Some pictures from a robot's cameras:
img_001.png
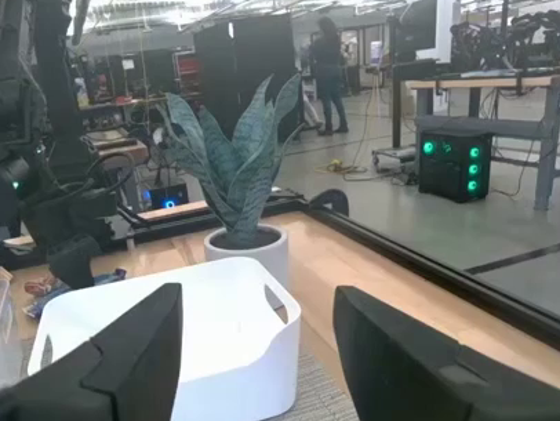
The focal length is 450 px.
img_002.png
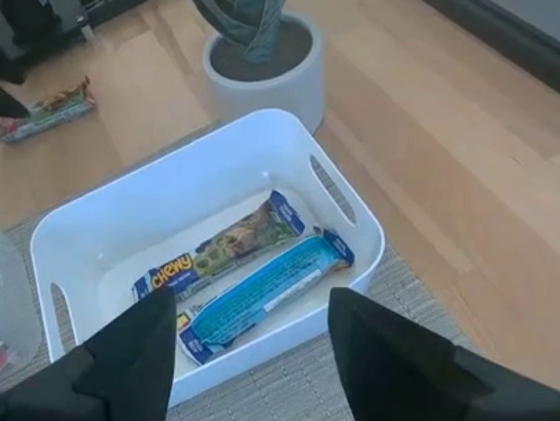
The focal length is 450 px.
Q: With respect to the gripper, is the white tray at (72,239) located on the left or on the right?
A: left
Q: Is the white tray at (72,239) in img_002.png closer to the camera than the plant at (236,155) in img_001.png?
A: yes
